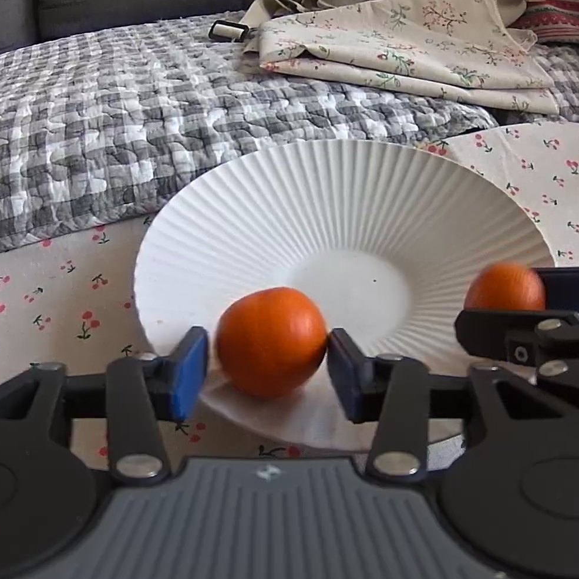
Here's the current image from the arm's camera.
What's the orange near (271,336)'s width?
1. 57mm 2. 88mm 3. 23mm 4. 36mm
4.
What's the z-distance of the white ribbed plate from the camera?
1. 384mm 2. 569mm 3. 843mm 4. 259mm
4.
